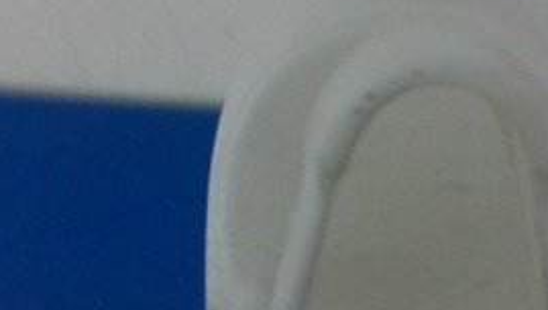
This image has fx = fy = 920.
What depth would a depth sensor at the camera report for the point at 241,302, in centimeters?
19.1 cm.
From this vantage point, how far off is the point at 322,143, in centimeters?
18.4 cm.
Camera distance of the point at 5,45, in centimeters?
19.8 cm.
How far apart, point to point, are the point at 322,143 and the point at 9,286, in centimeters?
7.4 cm.
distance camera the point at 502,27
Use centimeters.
18.9 cm.
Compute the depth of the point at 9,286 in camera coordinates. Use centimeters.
19.9 cm.
